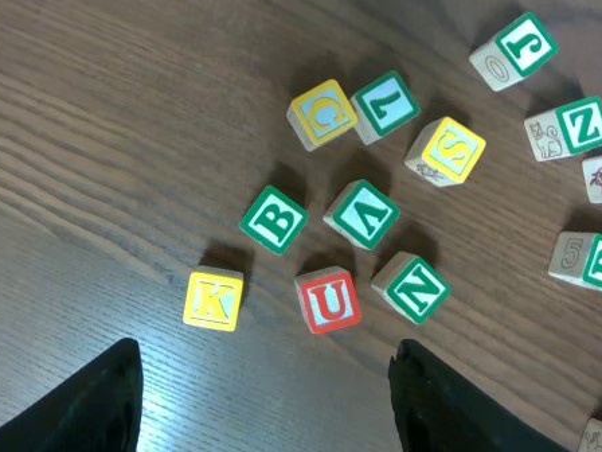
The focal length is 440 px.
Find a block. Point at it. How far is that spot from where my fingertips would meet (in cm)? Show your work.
Where the fingertips would meet: at (259, 365), depth ≈ 9.5 cm
Block: at (324, 285), depth ≈ 24.9 cm
Ahead = object depth − fingertip depth = 24.9 − 9.5 = 15.4 cm
Right of the fingertips ≈ 3.5 cm
Down from the fingertips ≈ 0.9 cm
Straight-line distance = √(ahead² + right² + down²) = √(15.4² + 3.5² + 0.9²) = 15.8 cm
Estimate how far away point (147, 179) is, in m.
0.275
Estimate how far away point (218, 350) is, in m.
0.276
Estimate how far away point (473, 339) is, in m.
0.283
